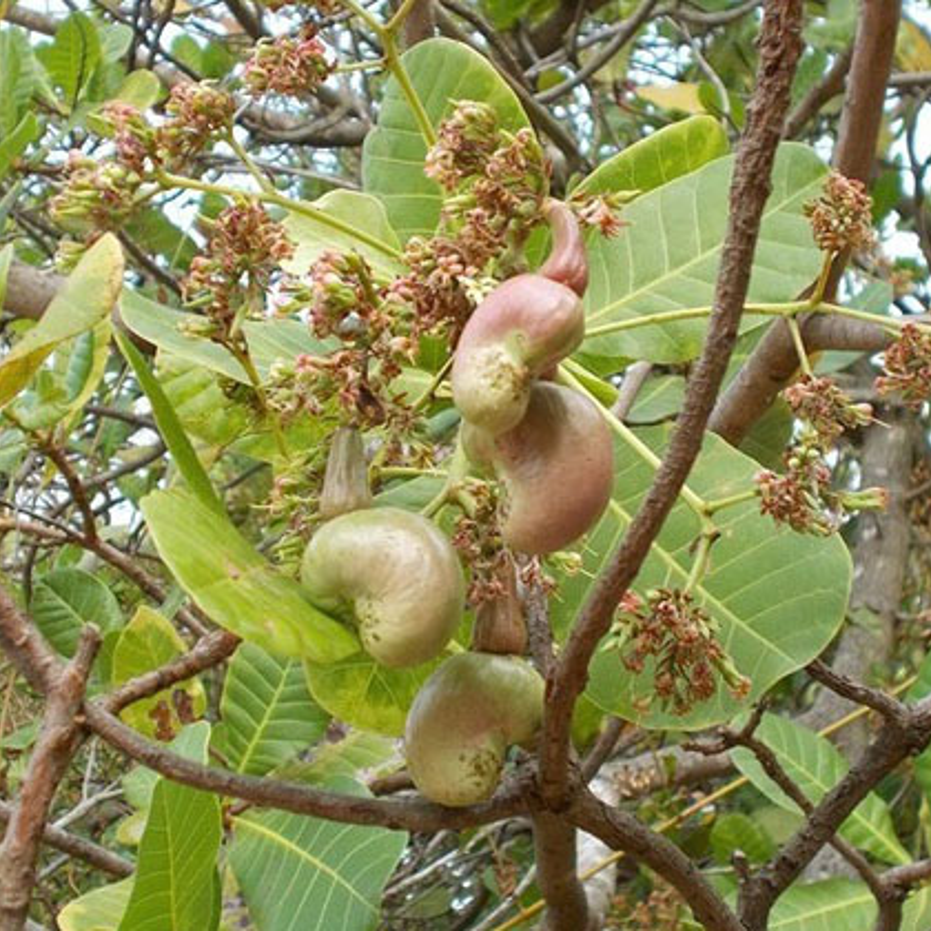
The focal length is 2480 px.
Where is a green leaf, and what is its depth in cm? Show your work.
Location: (737, 590)
Endpoints: (601, 519), (825, 646)
Size in pixels = √((825 - 601)² + (646 - 519)²) = 257 px
Real size ≈ 6.6 cm
Depth = focal length · real size / size in pixels = 2480 · 6.6 / 257 = 63.7 cm
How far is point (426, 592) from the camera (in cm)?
54.1
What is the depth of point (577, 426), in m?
0.535
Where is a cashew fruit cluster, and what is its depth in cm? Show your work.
Location: (530, 406)
Endpoints: (544, 553), (548, 202)
Size in pixels = √((548 - 544)² + (553 - 202)²) = 351 px
Real size ≈ 7.5 cm
Depth = focal length · real size / size in pixels = 2480 · 7.5 / 351 = 53.0 cm
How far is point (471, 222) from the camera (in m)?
0.562
